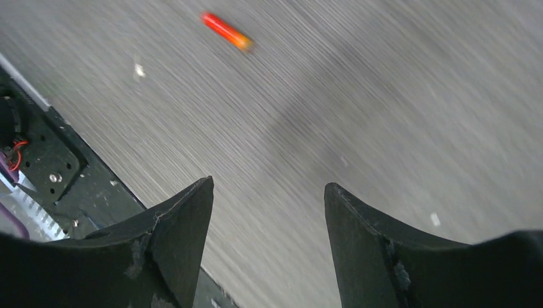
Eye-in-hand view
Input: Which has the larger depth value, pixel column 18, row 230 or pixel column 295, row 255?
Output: pixel column 18, row 230
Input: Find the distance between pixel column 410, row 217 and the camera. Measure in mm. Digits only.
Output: 213
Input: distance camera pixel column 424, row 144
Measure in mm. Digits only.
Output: 200
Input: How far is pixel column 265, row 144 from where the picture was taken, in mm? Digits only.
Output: 232
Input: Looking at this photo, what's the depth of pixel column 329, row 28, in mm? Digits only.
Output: 203
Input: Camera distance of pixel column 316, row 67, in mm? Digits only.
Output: 210
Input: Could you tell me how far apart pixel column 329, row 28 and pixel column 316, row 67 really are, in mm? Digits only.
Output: 29
